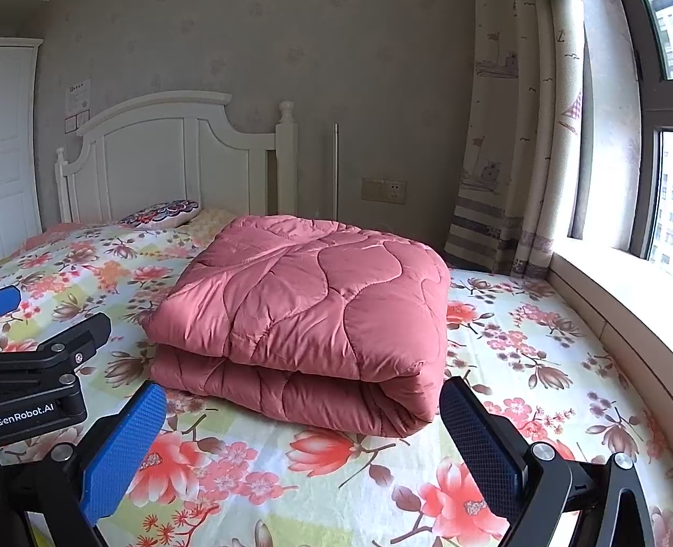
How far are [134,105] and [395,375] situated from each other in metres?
1.64

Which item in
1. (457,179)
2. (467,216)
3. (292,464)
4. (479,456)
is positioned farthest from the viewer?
(457,179)

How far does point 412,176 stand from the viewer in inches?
47.13

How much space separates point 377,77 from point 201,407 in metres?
1.22

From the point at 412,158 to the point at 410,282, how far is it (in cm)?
100.3

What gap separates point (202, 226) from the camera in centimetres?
114.1

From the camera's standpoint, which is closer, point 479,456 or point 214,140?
point 479,456

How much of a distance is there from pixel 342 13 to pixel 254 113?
1.842 ft

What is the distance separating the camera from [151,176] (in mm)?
1318

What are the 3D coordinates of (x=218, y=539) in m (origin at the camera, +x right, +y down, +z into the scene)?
(-0.073, 0.177, 0.153)

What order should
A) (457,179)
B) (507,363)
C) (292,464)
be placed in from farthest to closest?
(457,179) → (507,363) → (292,464)

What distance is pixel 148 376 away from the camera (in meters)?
0.29

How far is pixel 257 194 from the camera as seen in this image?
1.28 metres

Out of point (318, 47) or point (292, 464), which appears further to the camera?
point (318, 47)

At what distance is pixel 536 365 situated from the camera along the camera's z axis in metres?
0.34

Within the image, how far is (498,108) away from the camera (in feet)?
2.59

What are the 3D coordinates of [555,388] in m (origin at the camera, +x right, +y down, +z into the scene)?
(0.255, 0.125, 0.297)

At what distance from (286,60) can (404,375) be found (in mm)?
1294

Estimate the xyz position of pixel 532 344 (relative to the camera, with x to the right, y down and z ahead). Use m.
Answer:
(0.269, 0.091, 0.381)

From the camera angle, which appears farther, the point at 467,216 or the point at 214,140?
the point at 214,140

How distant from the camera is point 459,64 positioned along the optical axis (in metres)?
0.99

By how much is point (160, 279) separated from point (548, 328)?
2.132ft

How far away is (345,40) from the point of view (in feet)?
3.40
